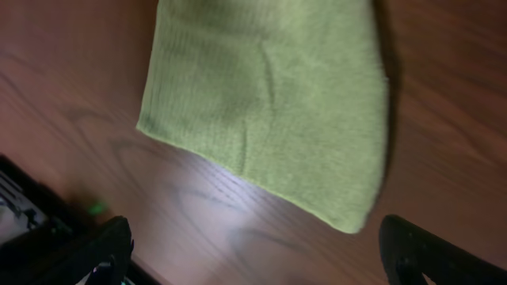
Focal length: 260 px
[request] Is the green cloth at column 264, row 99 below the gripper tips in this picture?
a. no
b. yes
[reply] a
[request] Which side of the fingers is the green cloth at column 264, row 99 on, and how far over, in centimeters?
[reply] Right: 1.3 cm.
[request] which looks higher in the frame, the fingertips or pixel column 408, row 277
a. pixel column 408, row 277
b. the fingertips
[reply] b
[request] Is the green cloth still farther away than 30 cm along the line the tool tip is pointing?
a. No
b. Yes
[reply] a
